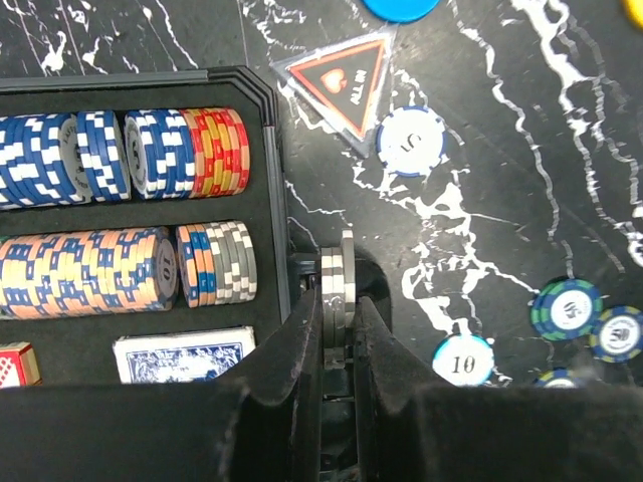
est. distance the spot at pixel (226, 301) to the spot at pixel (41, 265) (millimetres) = 79
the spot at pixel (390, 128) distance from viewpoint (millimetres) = 244
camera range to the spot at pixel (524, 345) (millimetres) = 277
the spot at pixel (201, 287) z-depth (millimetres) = 196
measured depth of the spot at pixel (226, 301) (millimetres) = 205
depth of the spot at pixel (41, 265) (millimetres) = 192
